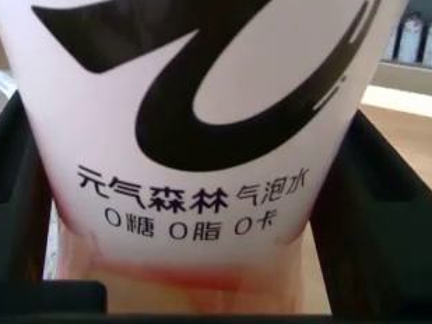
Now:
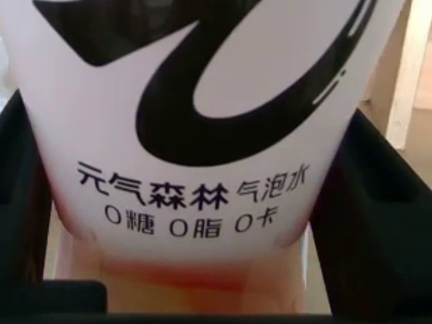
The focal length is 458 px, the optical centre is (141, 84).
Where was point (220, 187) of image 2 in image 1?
moved
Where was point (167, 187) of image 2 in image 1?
moved
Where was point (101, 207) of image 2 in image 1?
moved
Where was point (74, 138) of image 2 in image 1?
moved
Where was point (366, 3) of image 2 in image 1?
on the gripper
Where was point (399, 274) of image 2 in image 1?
on the gripper
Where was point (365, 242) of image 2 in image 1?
on the gripper
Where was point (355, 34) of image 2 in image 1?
on the gripper
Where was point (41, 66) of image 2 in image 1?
on the gripper
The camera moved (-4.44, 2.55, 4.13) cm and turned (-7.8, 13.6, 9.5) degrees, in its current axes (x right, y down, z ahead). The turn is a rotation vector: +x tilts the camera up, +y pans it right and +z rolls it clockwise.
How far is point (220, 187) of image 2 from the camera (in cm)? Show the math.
Match in image 1: it moved, so can't triangulate
Estimated depth ≈ 7.3 cm
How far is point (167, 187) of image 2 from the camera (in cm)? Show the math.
Match in image 1: it moved, so can't triangulate
Estimated depth ≈ 7.3 cm
